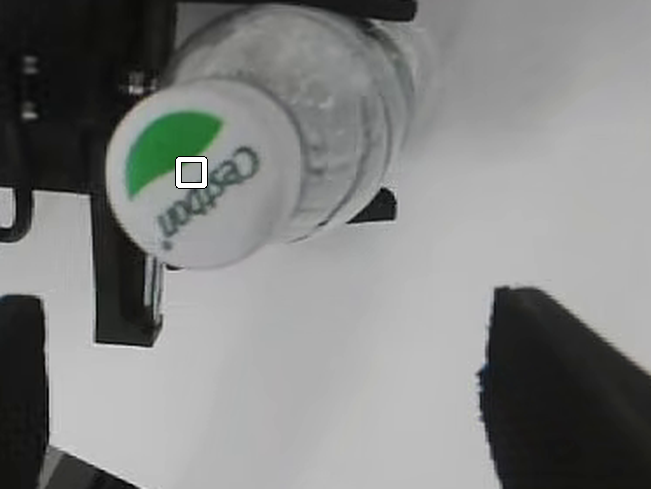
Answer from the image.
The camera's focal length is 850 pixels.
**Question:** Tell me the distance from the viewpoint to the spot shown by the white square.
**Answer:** 13.6 centimetres

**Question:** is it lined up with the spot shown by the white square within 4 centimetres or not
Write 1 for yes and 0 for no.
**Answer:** 1

